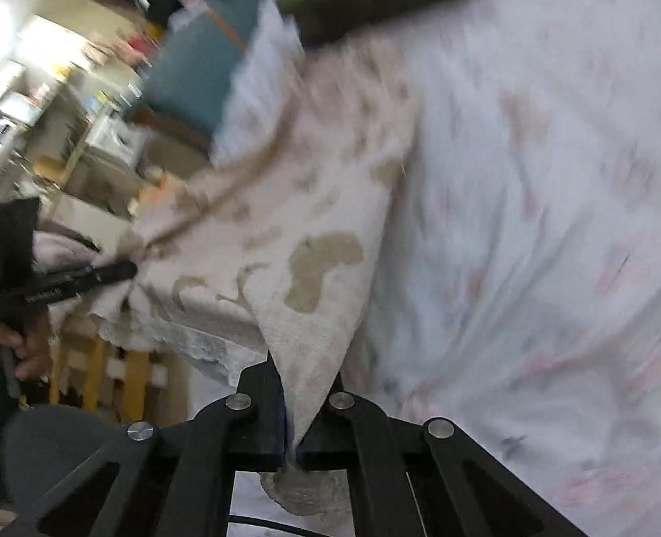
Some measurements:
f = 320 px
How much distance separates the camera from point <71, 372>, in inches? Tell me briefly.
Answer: I'd estimate 47.1 inches.
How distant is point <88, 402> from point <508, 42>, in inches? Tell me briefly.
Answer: Just about 71.7 inches.
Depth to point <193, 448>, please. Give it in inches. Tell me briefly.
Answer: It's roughly 2.4 inches from the lens.
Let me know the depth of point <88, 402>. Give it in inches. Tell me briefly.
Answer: 42.8 inches.
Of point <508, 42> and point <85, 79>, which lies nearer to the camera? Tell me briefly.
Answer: That's point <508, 42>.
